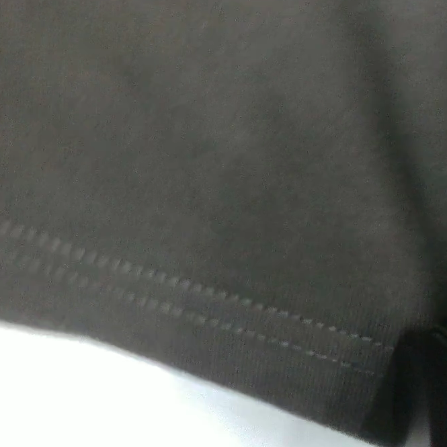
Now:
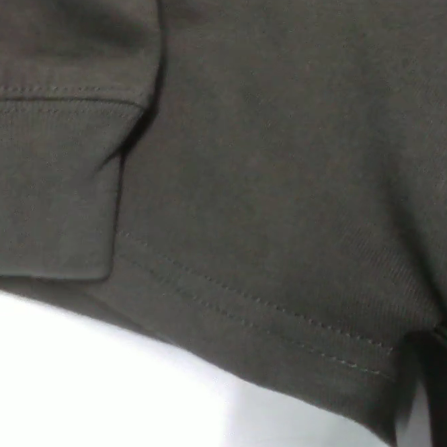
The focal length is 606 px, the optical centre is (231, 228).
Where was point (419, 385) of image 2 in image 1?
on the gripper
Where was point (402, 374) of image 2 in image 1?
on the gripper
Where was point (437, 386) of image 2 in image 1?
on the gripper
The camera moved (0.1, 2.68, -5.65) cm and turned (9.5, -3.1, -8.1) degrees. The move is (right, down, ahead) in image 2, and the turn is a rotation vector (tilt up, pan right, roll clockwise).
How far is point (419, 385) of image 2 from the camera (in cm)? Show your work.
Match in image 1: it moves with the camera, so can't triangulate
Depth by eye ~ 10.2 cm
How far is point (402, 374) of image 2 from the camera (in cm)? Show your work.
Match in image 1: it moves with the camera, so can't triangulate
Depth by eye ~ 11.6 cm
